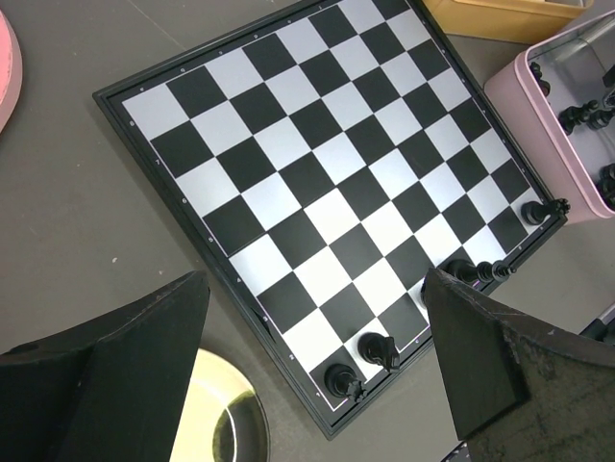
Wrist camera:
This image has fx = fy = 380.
Along the image's horizontal axis, which side of the black chessman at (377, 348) do the jaws fall on?
left

Take the black chessman as the reference point: in the frame, is the board at (323, 146) up or down from it?
up

